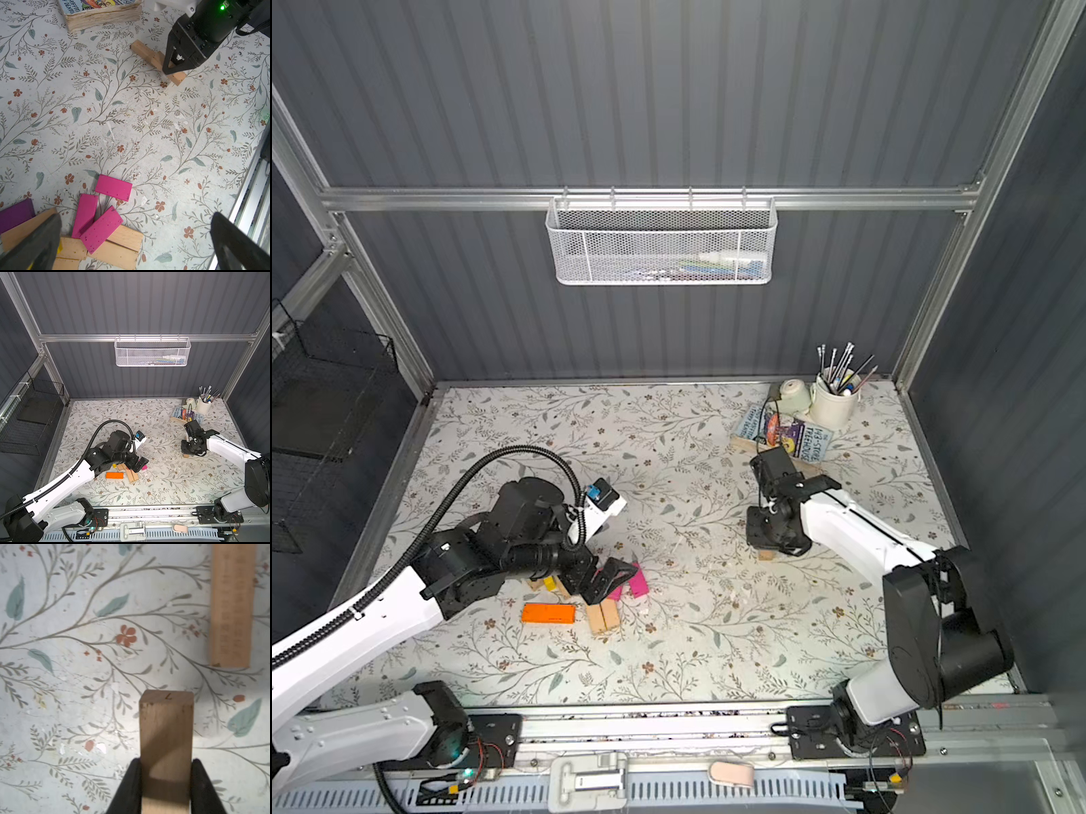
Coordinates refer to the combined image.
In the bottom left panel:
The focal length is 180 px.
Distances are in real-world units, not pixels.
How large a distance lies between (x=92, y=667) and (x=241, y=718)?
4.79 inches

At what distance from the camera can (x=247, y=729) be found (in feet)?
0.420

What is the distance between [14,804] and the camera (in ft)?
0.691

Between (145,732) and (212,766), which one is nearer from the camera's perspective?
(145,732)

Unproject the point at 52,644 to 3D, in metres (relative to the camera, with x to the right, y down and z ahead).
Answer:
(-0.064, -0.026, 0.158)

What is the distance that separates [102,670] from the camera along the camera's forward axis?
5.95 inches

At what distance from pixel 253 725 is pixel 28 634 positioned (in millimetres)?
189

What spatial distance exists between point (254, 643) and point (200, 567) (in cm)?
6.2

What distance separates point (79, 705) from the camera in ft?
0.539

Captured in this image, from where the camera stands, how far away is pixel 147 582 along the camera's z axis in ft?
0.412

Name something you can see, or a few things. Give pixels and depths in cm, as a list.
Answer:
- plain tan block [166, 729]: 7.9 cm

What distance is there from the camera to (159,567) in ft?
0.397

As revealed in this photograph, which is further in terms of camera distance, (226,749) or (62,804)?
(62,804)

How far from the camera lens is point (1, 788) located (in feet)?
0.690

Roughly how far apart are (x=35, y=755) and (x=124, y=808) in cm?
15.0

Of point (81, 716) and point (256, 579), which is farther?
point (81, 716)

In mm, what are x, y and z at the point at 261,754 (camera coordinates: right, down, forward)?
(98, 55, 129)

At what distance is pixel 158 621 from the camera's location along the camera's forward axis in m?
0.130
